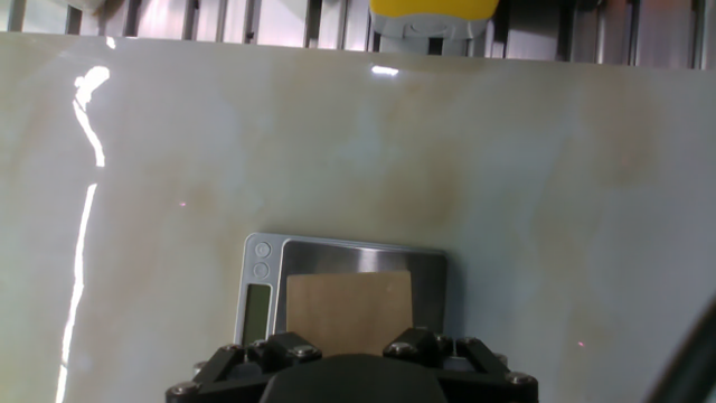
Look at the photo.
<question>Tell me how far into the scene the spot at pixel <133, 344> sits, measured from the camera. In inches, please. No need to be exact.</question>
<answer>approx. 13 in</answer>
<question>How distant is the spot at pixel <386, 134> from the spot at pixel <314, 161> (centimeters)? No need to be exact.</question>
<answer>approx. 5 cm</answer>
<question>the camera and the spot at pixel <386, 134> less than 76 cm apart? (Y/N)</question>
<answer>Y</answer>
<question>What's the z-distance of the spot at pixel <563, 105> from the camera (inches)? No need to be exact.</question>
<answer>approx. 13 in</answer>
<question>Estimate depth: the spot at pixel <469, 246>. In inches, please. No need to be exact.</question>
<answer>approx. 12 in</answer>
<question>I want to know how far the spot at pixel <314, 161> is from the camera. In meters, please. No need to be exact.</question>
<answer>approx. 0.32 m</answer>
